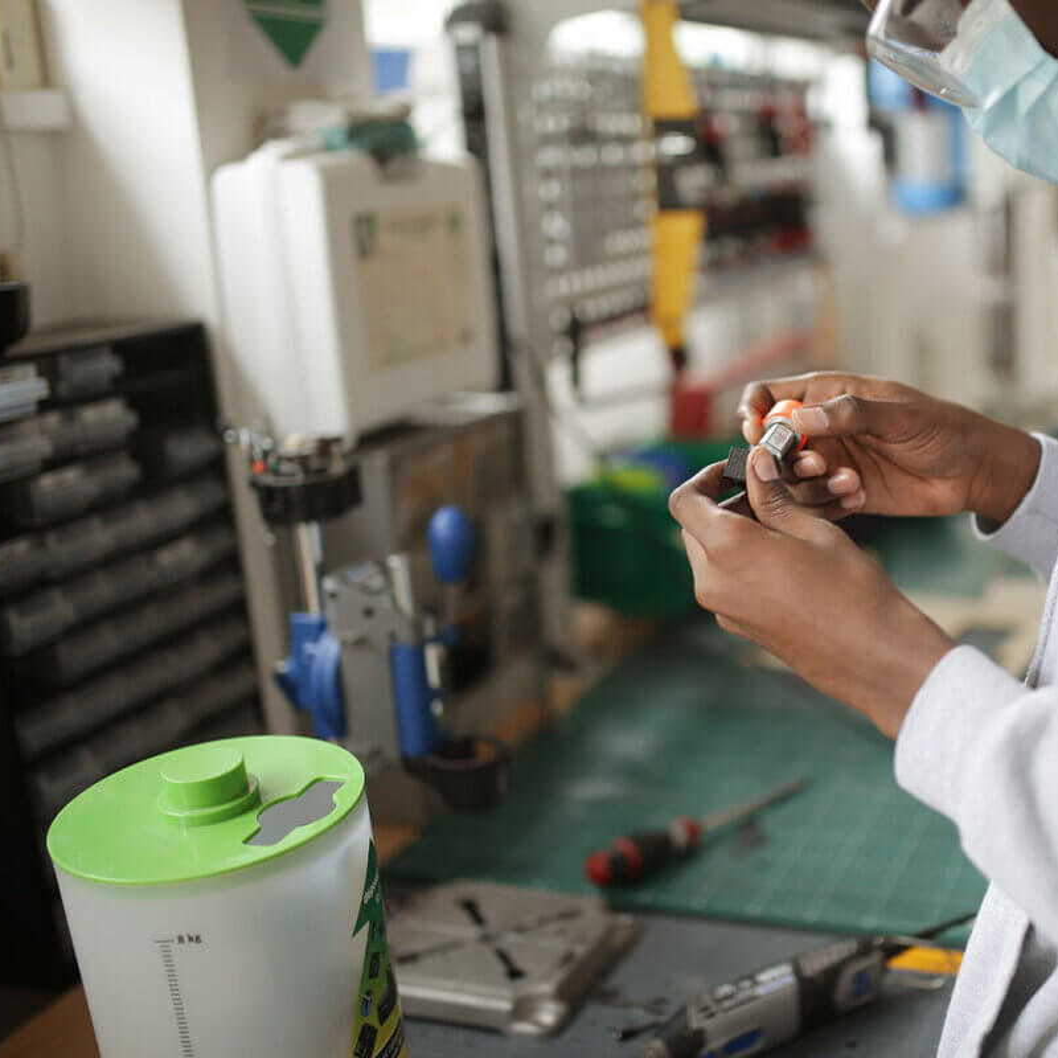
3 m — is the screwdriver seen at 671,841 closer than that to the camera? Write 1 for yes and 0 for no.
1
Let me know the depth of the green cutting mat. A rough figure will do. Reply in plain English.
In camera coordinates, the green cutting mat has a depth of 1.5 m.
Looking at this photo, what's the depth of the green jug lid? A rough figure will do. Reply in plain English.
The camera sees the green jug lid at a depth of 0.9 m.
